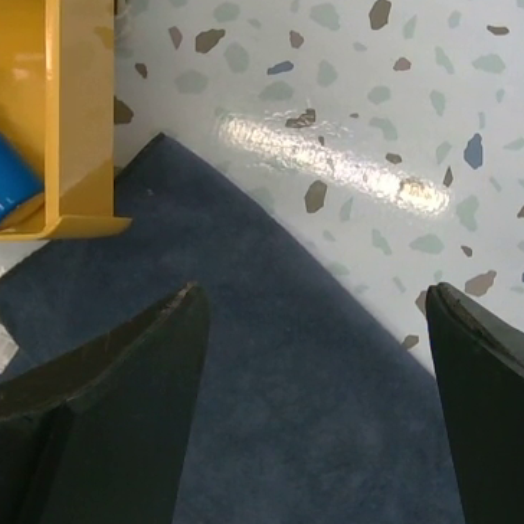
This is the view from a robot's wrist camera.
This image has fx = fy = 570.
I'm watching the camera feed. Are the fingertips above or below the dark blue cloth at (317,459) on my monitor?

Above.

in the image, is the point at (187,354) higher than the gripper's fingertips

No.

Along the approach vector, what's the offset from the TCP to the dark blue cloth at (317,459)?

1.0 in.

